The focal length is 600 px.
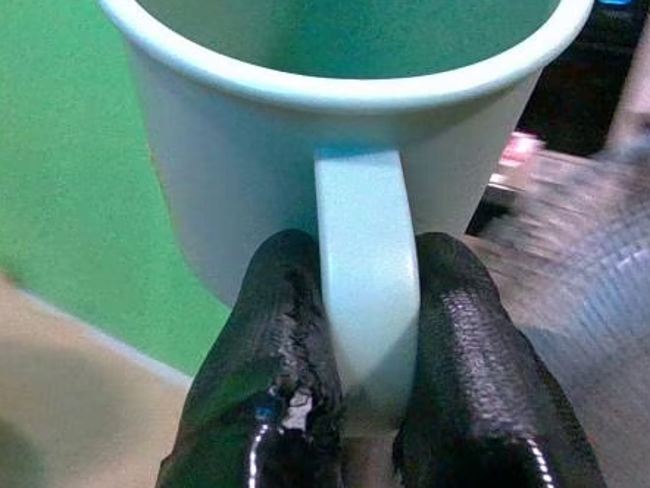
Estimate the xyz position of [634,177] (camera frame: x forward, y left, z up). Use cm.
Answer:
(27.1, -14.0, 3.0)

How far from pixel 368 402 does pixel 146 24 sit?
0.056m

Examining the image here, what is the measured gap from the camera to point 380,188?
0.078 meters

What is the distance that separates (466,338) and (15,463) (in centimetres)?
30.5

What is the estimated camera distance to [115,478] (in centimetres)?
29.8

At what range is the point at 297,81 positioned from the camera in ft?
0.234

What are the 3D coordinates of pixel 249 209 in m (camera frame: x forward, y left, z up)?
(0.099, 0.013, 0.006)

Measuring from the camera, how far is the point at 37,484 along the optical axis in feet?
0.948

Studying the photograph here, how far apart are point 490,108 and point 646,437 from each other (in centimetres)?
23.6

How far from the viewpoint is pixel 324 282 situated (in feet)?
0.238

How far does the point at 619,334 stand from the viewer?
0.266 m

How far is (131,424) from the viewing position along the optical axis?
0.330 m

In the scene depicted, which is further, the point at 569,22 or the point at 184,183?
the point at 184,183

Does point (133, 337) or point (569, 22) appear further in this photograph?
point (133, 337)

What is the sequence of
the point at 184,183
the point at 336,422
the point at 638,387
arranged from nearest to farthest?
the point at 336,422, the point at 184,183, the point at 638,387

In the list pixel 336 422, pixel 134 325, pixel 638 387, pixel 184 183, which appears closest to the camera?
pixel 336 422

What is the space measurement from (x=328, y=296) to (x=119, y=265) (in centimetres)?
31.3

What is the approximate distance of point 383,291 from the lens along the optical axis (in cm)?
7.2

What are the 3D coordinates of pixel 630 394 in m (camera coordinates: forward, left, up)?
(0.263, -0.132, -0.065)

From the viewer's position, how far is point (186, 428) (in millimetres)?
63

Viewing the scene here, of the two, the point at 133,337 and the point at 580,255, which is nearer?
the point at 580,255

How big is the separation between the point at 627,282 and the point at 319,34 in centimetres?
19.4

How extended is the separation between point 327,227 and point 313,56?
9.0cm
